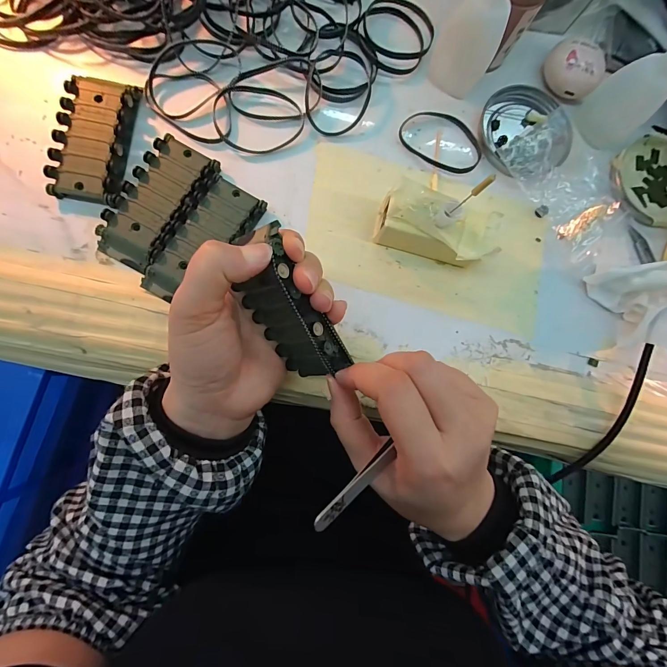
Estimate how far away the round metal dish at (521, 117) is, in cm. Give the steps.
Edge pixels: (479, 130), (572, 130)
True size ≈ 7.9 cm
Size in pixels = 572 - 479 = 93 px
Focal length ≈ 340 px
Depth = focal length * true size / size in pixels = 340 * 7.9 / 93 = 28.9 cm
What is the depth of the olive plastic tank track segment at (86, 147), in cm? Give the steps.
Edge pixels: (104, 79), (78, 200)
True size ≈ 8.8 cm
Size in pixels = sqrt((104 - 78)^2 + (200 - 79)^2) = 124 px
Depth = focal length * true size / size in pixels = 340 * 8.8 / 124 = 24.1 cm
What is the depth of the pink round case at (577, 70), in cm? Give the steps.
Edge pixels: (541, 70), (605, 70)
True size ≈ 5.4 cm
Size in pixels = 605 - 541 = 64 px
Depth = focal length * true size / size in pixels = 340 * 5.4 / 64 = 28.7 cm
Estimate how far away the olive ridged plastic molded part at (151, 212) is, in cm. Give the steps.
Edge pixels: (193, 149), (114, 259)
True size ≈ 9.6 cm
Size in pixels = sqrt((193 - 114)^2 + (259 - 149)^2) = 135 px
Depth = focal length * true size / size in pixels = 340 * 9.6 / 135 = 24.2 cm
